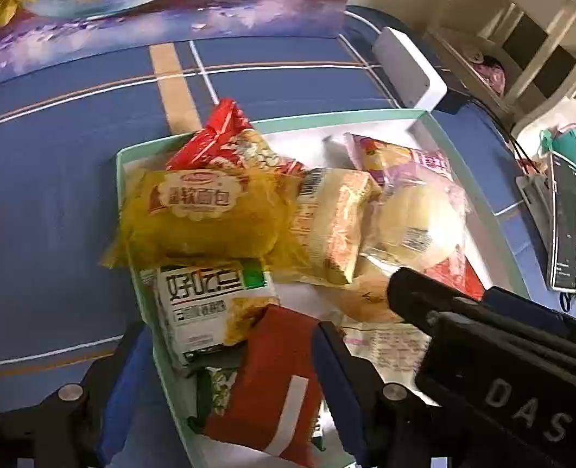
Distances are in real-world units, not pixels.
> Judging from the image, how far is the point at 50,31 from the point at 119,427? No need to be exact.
roughly 359 mm
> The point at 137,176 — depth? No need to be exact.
Roughly 196 mm.
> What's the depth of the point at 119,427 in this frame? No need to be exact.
Estimated at 70 mm.
